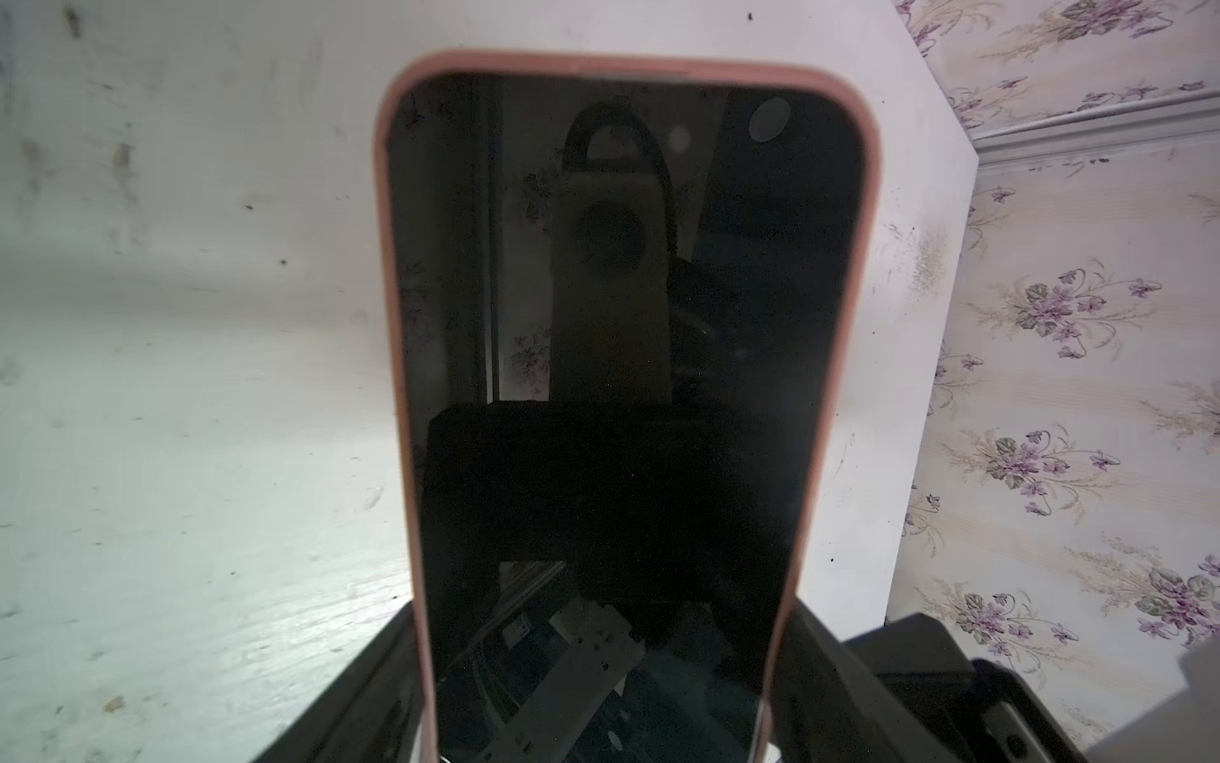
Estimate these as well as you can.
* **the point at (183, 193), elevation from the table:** 0.0 inches
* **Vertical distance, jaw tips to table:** 4.1 inches
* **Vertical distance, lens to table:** 6.6 inches
